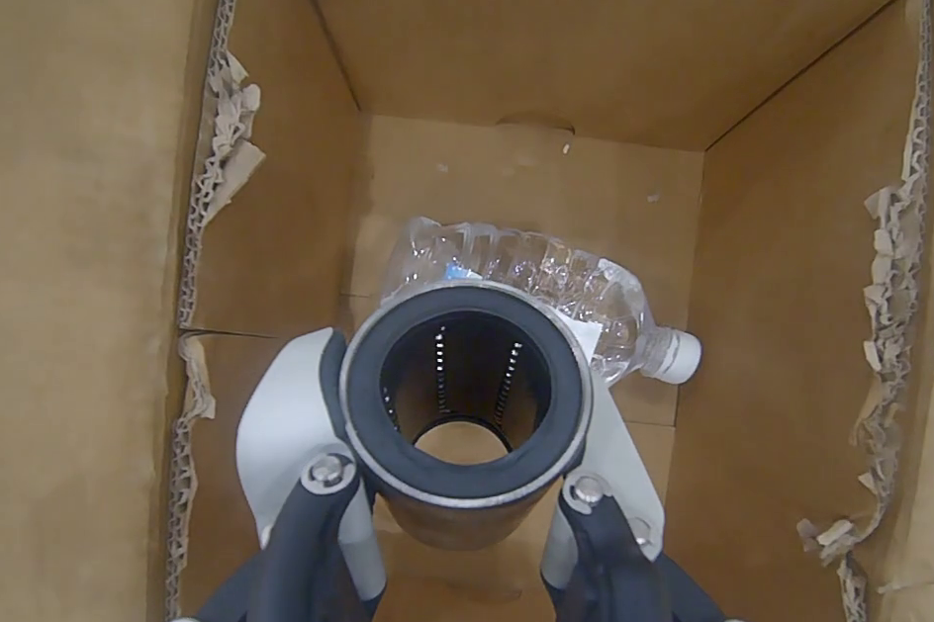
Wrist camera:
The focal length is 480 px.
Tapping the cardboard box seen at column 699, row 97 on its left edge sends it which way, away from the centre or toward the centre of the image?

away from the centre

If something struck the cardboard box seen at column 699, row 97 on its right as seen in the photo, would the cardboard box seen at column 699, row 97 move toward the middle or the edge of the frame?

the middle

